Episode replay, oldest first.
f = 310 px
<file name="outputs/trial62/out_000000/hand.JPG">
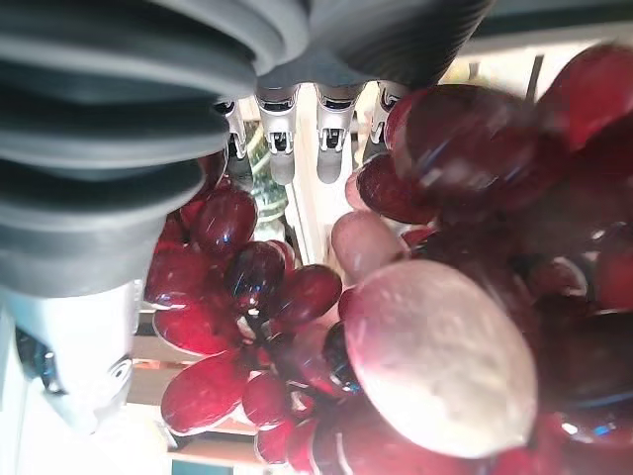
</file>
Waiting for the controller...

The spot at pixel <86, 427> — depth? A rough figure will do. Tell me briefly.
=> 11 cm from the camera.
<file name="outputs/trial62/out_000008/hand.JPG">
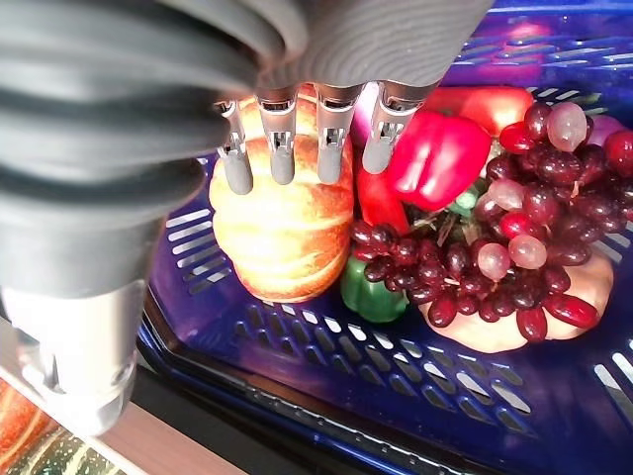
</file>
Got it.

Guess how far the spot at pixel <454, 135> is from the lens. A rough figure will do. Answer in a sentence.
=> Its depth is about 26 cm.
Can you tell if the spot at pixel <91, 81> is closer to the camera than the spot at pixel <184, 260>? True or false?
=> true
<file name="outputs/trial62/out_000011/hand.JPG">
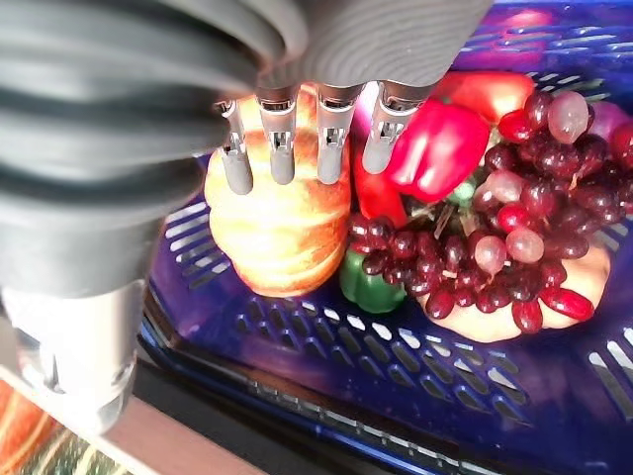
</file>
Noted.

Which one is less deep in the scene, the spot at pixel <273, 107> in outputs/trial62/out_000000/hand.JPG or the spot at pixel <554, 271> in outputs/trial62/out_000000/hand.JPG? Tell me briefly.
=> Should be the spot at pixel <554, 271> in outputs/trial62/out_000000/hand.JPG.
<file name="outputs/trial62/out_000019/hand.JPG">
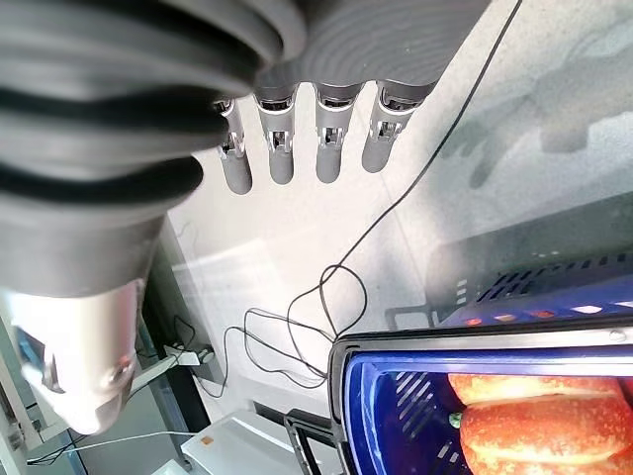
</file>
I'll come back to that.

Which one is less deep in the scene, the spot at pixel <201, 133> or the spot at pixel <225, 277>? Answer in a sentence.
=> The spot at pixel <201, 133> is the nearer one.
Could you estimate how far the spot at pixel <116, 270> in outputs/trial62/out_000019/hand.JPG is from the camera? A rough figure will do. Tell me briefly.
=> Roughly 6 cm from the viewpoint.
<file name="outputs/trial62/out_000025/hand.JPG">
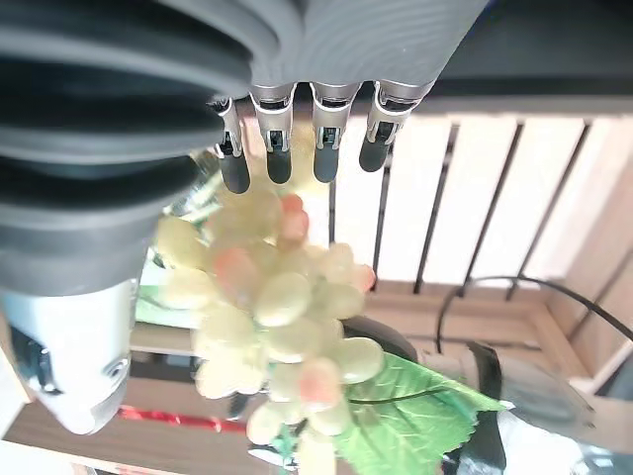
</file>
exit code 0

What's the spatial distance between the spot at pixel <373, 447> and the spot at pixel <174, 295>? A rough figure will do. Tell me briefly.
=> approx 14 cm
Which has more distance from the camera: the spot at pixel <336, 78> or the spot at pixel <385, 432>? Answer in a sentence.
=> The spot at pixel <385, 432> is deeper.
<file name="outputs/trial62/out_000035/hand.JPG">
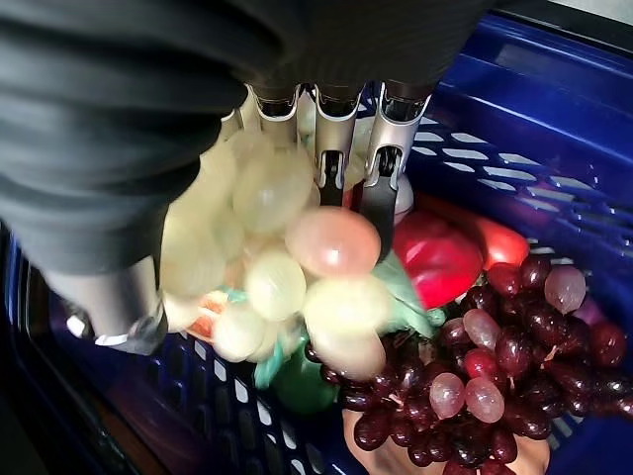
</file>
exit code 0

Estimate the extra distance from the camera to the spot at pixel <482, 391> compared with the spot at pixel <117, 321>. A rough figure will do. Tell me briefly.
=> Around 10 cm, I think.
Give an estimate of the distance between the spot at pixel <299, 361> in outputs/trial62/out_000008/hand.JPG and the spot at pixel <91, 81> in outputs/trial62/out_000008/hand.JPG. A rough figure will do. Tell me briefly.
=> Looks like 31 cm.
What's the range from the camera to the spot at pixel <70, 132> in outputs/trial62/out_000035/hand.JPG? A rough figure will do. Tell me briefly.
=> 5 cm.
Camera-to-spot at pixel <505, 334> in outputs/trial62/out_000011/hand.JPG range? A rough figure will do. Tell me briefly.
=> Depth: 31 cm.
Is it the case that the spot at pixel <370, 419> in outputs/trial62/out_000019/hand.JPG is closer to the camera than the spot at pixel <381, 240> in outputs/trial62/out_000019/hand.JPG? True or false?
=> true
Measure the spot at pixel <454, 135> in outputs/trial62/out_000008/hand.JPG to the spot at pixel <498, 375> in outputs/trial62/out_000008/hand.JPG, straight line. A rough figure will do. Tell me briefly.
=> About 23 cm apart.
